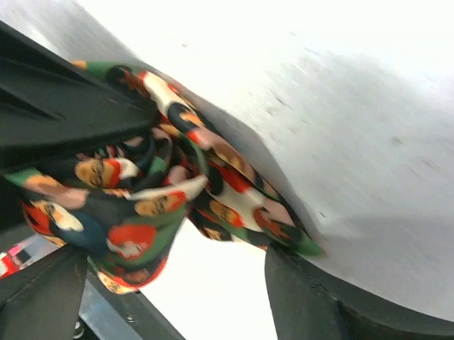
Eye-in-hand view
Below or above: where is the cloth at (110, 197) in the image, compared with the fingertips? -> above
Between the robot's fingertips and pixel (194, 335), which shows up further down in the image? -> pixel (194, 335)
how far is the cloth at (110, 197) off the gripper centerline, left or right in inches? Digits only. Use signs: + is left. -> +0.7
